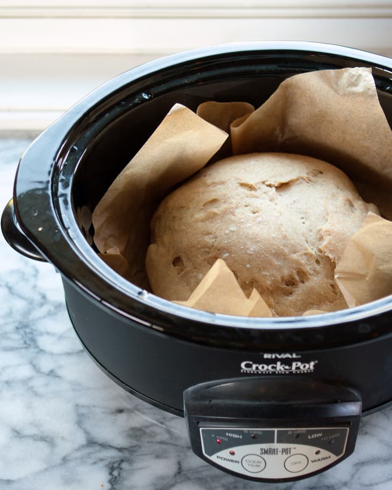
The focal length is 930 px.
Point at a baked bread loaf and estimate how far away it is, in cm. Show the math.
Pixel: (259, 230)
Edge pixels: (152, 240), (376, 211)
Size in the image = sqrt((376 - 152)**2 + (240 - 211)**2) = 226 px
Actual size ~ 17.7 cm
Depth = focal length * actual size / size in the image = 930 * 17.7 / 226 = 72.8 cm
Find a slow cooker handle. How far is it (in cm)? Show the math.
Pixel: (272, 426)
Edge pixels: (187, 423), (357, 428)
Size in the image = sqrt((357 - 187)**2 + (428 - 423)**2) = 170 px
Actual size ~ 11.5 cm
Depth = focal length * actual size / size in the image = 930 * 11.5 / 170 = 62.9 cm
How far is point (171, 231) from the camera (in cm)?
74.9
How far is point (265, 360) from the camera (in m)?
0.59
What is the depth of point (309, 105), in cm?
78.0
